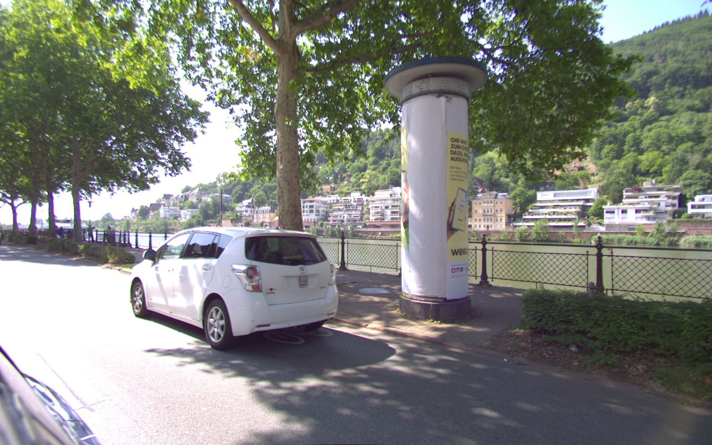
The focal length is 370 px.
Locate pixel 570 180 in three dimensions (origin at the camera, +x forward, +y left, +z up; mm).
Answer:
(10820, -6444, 1171)

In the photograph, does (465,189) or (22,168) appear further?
(22,168)

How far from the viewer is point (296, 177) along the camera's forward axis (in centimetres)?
959

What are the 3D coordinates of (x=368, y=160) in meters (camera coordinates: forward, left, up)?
(14.29, -0.69, 2.27)

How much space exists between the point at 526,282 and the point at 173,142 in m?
33.4

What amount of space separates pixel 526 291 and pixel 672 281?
2.70 metres

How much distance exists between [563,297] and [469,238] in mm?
3428

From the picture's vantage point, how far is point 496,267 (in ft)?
30.0

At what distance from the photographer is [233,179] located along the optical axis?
1417 cm

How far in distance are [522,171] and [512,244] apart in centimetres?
312

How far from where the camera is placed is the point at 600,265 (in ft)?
25.4

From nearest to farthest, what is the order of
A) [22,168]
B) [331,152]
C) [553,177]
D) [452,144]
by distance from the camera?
[452,144] < [553,177] < [331,152] < [22,168]

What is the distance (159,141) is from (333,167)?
2446 centimetres

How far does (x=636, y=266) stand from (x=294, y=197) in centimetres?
762

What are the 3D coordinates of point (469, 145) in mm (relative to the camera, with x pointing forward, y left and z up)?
(6501, -2085, 1284)

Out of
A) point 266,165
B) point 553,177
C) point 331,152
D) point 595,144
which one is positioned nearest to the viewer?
point 595,144

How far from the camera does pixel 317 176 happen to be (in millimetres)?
13610

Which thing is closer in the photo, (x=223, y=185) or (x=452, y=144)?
(x=452, y=144)

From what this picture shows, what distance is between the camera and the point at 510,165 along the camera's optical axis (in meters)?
11.0

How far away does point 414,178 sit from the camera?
651 cm

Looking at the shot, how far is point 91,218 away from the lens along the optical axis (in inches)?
1283

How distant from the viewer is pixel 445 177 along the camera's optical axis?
6249 mm

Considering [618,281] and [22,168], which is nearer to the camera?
[618,281]
